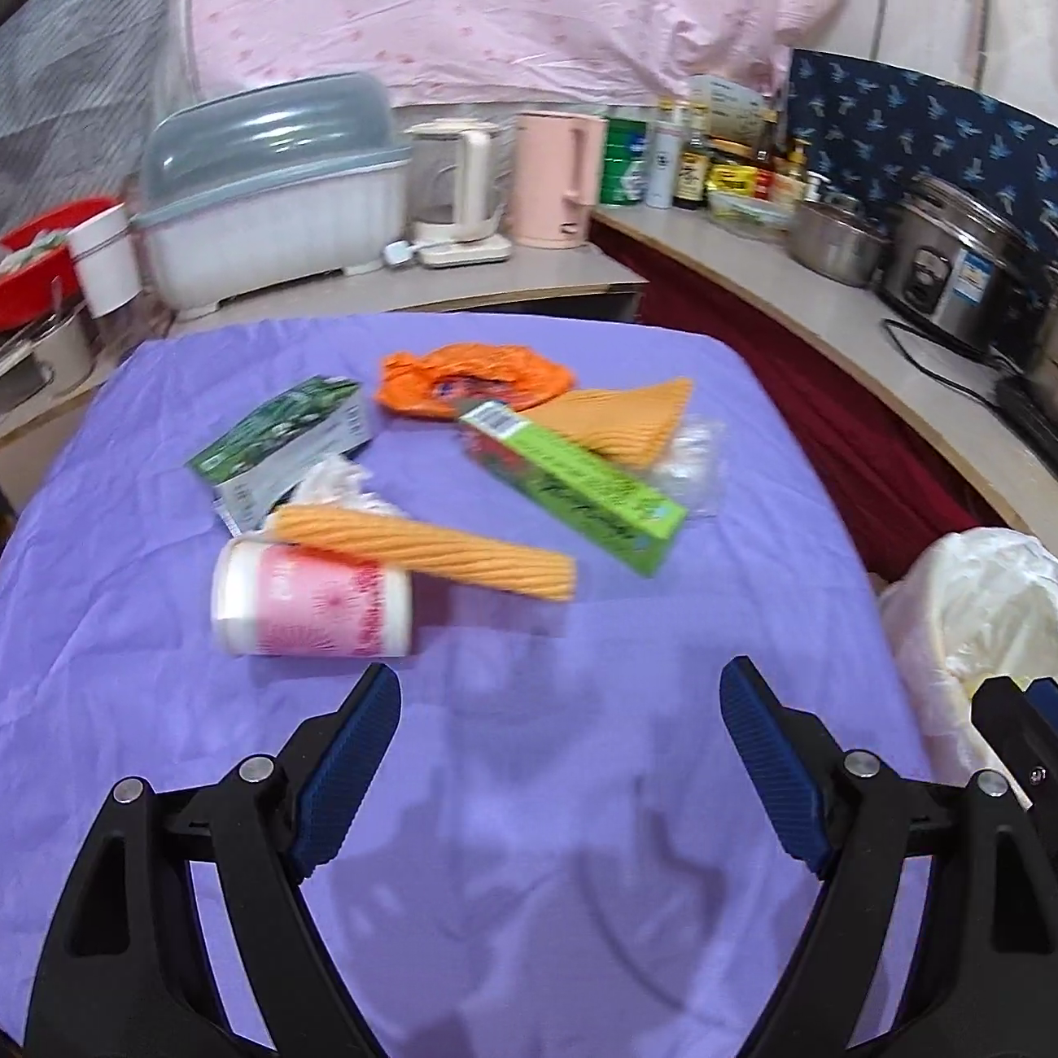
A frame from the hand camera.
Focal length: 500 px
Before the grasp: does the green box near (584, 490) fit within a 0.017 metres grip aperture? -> no
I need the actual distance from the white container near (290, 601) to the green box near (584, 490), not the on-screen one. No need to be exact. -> 0.16 metres
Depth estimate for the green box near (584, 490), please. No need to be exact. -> 0.28 metres
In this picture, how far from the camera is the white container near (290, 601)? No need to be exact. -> 0.18 metres
